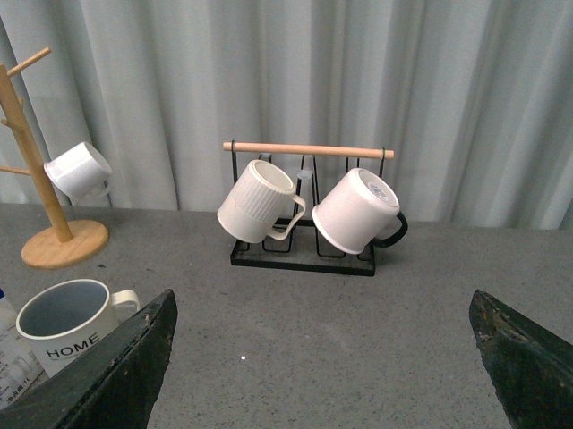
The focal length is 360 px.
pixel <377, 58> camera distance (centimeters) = 55.1
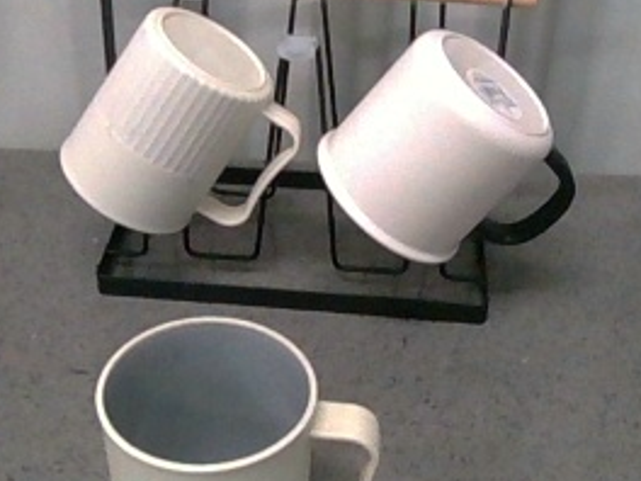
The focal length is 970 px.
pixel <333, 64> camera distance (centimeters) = 58.6
